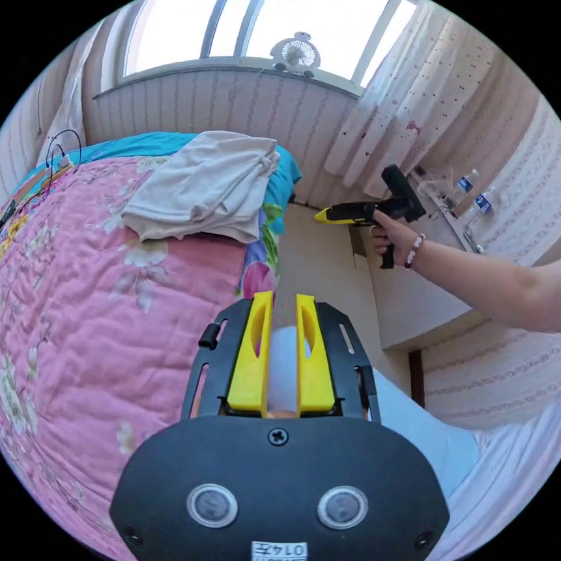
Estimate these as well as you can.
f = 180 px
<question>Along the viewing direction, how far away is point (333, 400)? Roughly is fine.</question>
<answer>Around 0.06 m.</answer>
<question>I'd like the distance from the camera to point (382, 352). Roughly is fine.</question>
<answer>Approximately 1.03 m.</answer>
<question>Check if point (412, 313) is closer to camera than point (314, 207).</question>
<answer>Yes</answer>
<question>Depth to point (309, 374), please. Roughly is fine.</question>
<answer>About 0.07 m from the camera.</answer>
